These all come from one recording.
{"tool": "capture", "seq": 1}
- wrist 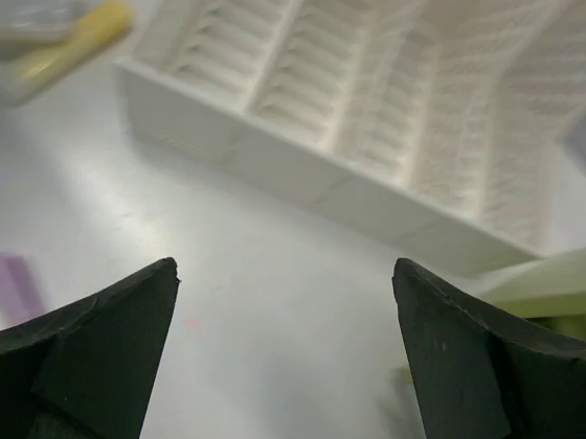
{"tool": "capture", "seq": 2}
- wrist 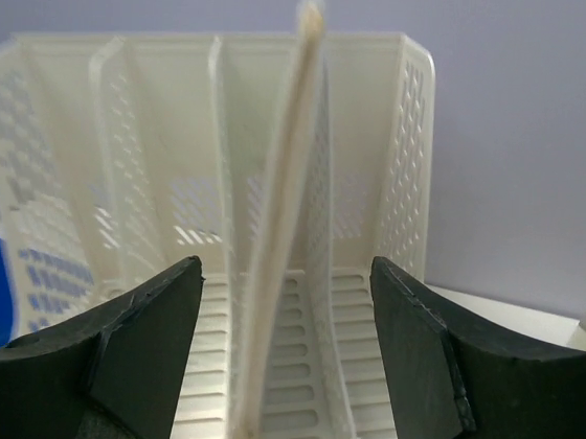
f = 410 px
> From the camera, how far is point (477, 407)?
60 millimetres
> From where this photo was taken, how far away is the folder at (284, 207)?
169 millimetres
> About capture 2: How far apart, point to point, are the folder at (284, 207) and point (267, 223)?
10 millimetres
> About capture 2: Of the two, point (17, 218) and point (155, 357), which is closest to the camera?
point (155, 357)
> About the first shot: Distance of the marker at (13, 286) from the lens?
269 millimetres
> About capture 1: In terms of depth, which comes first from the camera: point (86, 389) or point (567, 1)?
point (86, 389)
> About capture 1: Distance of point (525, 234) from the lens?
321 millimetres
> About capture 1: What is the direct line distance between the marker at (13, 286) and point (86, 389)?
228 millimetres
